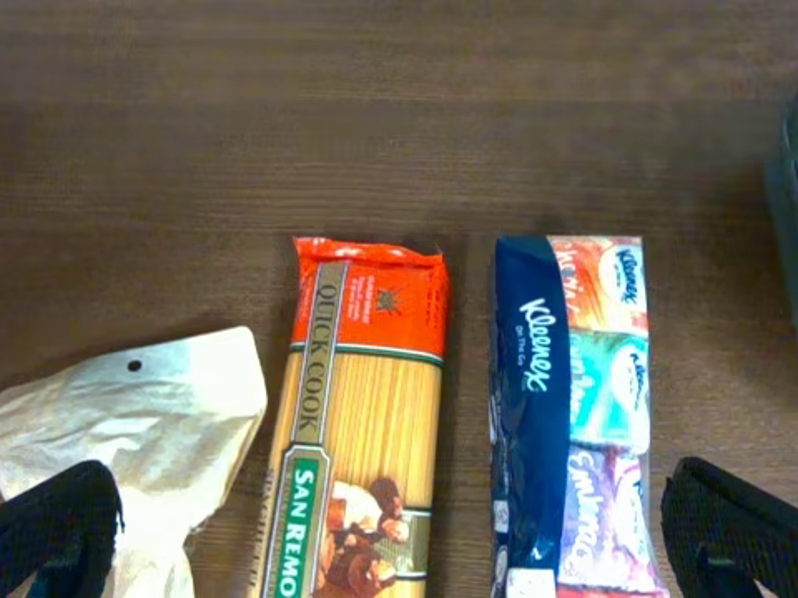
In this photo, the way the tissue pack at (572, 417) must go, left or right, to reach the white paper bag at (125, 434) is left.
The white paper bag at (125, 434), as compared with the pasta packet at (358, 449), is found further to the left in the image.
